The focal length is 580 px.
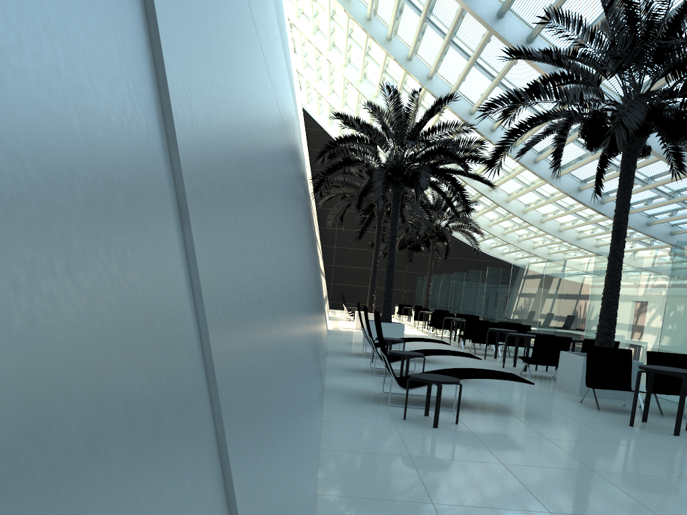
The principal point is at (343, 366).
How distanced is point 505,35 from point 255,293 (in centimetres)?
1543

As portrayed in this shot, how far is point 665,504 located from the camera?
14.5 feet

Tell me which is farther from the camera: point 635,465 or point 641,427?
point 641,427

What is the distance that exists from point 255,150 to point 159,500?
8.12ft

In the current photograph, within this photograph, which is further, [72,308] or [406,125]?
[406,125]

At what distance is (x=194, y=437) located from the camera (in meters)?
1.16

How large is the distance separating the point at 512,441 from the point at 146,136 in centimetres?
550

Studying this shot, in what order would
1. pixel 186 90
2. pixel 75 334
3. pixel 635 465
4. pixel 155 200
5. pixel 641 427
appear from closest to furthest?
pixel 75 334 → pixel 155 200 → pixel 186 90 → pixel 635 465 → pixel 641 427

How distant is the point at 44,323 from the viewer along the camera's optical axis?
0.62 meters

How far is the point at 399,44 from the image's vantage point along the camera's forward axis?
801 inches

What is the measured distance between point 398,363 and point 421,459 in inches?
278

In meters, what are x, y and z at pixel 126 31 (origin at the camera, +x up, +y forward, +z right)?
(0.61, 1.06, -0.39)

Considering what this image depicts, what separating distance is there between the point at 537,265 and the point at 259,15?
1376cm

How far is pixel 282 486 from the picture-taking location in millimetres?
2259

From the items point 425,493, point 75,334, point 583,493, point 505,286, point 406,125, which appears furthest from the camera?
point 505,286

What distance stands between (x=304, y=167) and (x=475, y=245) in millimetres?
13695

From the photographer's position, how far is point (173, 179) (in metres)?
1.27

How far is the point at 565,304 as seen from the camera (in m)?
14.8

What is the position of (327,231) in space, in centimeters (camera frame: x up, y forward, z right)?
(914, 3950, -111)

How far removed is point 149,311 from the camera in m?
0.98

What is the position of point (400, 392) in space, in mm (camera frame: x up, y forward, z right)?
(-380, 8444, 818)

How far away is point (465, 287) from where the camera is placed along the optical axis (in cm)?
2605

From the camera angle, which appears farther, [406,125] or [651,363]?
[406,125]
